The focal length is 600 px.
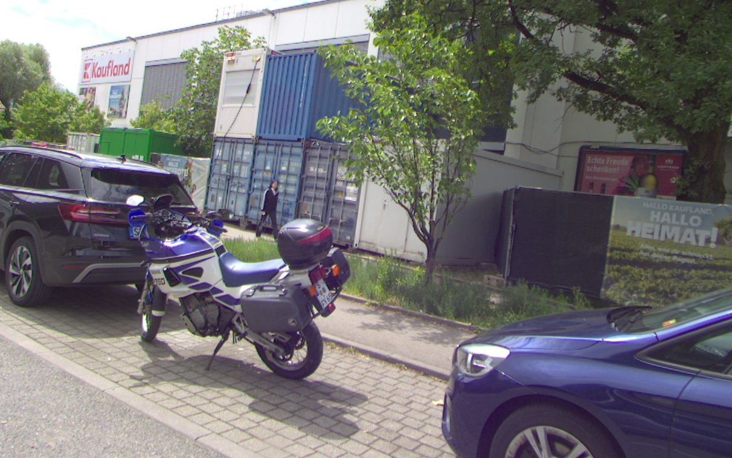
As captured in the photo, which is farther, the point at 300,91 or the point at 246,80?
the point at 246,80

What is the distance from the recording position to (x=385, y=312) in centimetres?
785

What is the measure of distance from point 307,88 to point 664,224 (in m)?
10.4

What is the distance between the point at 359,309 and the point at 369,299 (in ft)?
2.17

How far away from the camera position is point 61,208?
574 centimetres

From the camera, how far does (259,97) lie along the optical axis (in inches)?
732

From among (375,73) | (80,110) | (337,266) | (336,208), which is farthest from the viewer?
(80,110)

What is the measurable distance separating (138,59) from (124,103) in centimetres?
359

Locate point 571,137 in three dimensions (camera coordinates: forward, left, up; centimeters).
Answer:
(2450, -824, 357)

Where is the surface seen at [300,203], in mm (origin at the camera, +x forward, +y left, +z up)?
(16965, 1887, 695)

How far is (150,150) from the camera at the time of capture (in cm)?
2354

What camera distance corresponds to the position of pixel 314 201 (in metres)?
16.6

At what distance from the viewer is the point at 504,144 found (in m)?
23.1

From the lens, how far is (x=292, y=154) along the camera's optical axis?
17455 millimetres

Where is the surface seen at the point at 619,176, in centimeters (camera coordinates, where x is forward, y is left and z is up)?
(2313, -953, 192)

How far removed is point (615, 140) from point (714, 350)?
22350 millimetres

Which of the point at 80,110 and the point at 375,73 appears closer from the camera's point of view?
the point at 375,73

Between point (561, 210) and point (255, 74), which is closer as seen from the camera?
point (561, 210)

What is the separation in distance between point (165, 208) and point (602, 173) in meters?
21.5

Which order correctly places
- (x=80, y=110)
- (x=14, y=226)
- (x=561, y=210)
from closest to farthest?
(x=14, y=226), (x=561, y=210), (x=80, y=110)

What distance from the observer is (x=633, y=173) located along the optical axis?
897 inches

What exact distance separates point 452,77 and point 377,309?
10.2 ft

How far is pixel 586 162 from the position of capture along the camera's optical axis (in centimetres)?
2395
